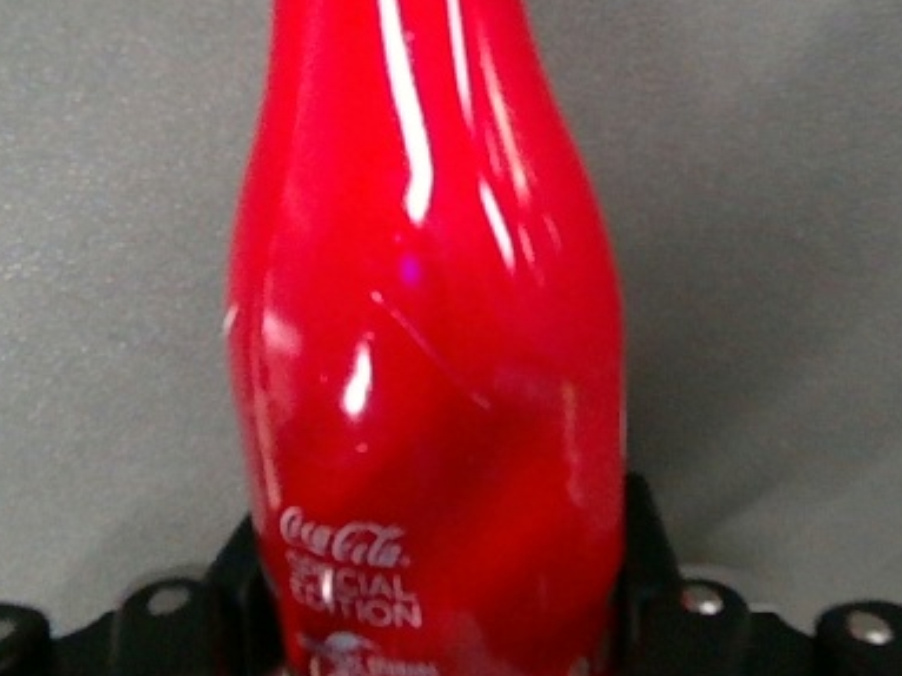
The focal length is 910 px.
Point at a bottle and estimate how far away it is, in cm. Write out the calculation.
Position in the image: (425, 297)
Opposite edges: (241, 208), (594, 201)
Apparent span = sqrt((594 - 241)^2 + (208 - 201)^2) = 353 px
Actual span: about 4.1 cm
Distance from the camera = focal length * actual span / apparent span = 910 * 4.1 / 353 = 10.6 cm
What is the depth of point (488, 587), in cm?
10.6
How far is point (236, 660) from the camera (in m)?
0.112
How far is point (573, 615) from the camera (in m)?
0.112
